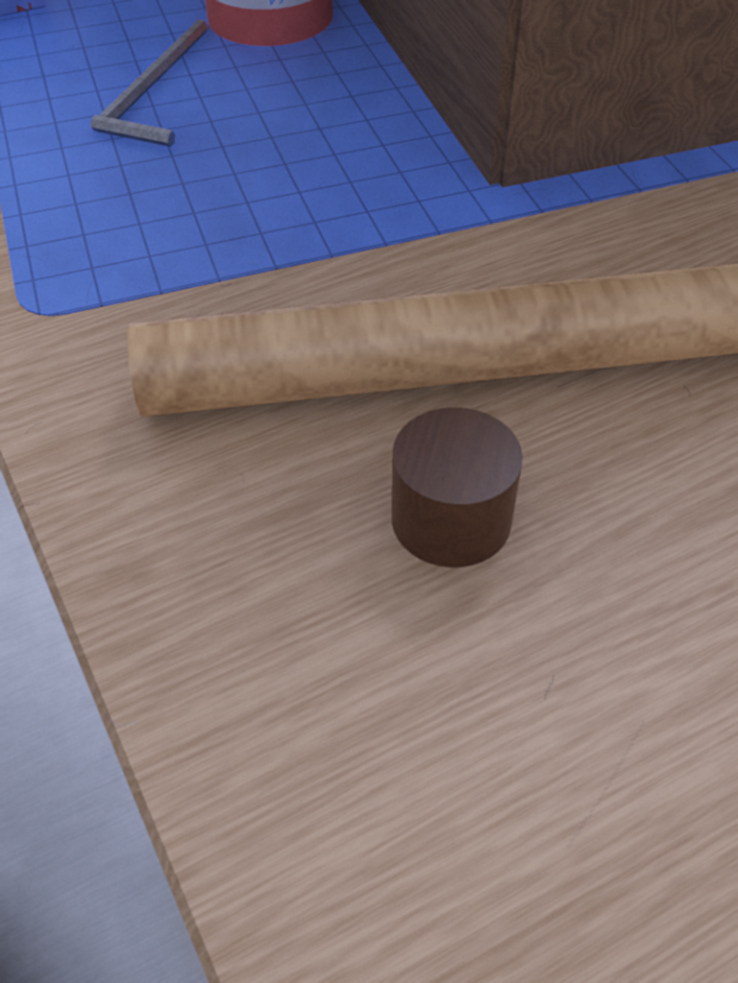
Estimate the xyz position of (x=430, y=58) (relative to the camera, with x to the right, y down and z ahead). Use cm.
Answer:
(2.3, -16.1, 36.5)

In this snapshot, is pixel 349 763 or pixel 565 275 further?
pixel 565 275

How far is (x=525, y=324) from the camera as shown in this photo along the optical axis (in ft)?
0.855

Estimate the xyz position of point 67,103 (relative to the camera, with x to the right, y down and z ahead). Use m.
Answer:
(-0.116, -0.149, 0.378)

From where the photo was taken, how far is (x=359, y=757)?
0.207 meters

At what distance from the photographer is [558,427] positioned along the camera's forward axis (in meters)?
0.268

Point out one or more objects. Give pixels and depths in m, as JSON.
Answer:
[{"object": "hex key", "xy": [139, 87], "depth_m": 0.377}]

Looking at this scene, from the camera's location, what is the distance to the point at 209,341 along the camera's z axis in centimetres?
25.4

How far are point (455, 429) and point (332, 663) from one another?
62 millimetres

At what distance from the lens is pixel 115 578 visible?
0.237 m

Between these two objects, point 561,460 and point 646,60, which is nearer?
point 561,460

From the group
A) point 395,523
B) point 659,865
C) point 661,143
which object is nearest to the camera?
point 659,865

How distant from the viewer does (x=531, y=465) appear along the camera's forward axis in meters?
0.259

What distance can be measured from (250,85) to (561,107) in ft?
0.427

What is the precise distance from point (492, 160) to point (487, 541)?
16.0cm

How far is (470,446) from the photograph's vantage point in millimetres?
230

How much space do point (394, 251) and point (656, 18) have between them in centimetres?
10.9

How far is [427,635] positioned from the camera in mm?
226
